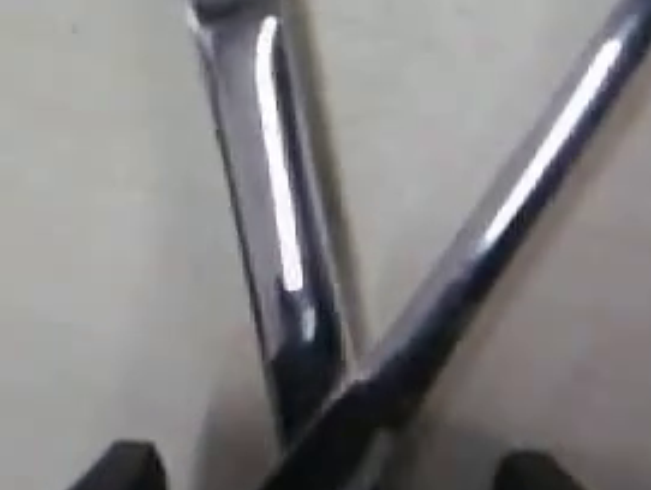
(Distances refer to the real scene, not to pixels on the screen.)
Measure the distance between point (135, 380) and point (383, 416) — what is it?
2.9 centimetres

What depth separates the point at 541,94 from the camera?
11.2 cm

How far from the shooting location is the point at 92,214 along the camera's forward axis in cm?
12.8

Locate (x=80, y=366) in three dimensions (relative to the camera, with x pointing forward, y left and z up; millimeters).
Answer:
(132, 28, -14)

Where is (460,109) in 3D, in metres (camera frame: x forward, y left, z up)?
(0.115, -0.013, 0.013)

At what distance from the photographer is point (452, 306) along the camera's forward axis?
4.67 inches

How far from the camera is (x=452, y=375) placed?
4.74 inches

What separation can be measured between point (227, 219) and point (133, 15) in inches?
0.91

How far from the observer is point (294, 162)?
0.119m

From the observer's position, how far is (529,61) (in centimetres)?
11.2

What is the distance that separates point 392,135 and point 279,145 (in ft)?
0.038

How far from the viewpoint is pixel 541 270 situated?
0.116m

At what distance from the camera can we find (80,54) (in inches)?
4.91

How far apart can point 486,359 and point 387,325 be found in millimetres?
10

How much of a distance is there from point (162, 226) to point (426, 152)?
3.0cm

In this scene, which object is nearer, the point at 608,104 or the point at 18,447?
the point at 608,104

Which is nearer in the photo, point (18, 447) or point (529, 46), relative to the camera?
point (529, 46)

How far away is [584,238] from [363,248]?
0.072 feet

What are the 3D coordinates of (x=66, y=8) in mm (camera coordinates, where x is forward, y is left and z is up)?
(124, 27, 25)

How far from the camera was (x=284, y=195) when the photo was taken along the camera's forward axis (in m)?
0.120

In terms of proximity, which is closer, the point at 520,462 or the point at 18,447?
the point at 520,462
